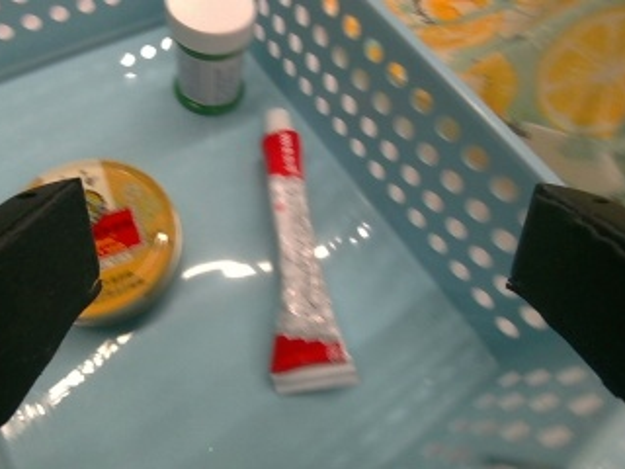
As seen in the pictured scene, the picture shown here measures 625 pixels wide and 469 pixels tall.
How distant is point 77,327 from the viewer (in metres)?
0.17

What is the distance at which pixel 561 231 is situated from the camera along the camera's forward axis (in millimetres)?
77

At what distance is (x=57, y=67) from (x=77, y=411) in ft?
0.60

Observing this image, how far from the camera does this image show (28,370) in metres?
0.06

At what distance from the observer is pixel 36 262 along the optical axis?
6.3 cm

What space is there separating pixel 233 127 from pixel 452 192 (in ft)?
0.39

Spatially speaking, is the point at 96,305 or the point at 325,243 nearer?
the point at 96,305

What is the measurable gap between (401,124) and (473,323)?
0.10m

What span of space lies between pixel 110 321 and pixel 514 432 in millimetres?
155

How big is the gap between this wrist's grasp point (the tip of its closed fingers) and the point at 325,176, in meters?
0.12

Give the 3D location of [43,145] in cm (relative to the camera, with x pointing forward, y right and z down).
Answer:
(20.5, -13.7, -4.6)

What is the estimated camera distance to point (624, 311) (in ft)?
0.22

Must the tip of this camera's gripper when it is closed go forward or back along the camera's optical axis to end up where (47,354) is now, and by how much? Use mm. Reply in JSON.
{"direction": "back", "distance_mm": 42}

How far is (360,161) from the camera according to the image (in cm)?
21.3

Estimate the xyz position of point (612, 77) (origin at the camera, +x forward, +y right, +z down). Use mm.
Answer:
(197, 131, -69)

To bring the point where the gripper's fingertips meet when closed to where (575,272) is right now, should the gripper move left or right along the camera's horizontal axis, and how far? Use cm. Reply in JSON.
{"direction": "right", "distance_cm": 4.9}

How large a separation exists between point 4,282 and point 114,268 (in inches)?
4.36

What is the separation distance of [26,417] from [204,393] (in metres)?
0.07

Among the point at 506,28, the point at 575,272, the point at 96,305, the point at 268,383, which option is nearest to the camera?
the point at 575,272

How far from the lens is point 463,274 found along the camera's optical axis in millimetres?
190

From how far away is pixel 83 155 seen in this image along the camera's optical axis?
0.676 ft

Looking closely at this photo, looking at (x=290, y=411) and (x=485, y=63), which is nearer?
(x=290, y=411)

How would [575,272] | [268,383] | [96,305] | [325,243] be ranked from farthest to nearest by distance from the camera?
[325,243]
[268,383]
[96,305]
[575,272]

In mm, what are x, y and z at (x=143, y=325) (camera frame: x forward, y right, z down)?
(178, -73, 39)

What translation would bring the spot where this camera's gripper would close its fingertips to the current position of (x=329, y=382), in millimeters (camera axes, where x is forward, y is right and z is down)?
(65, 11, 64)

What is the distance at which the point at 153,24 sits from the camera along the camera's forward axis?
24.9cm
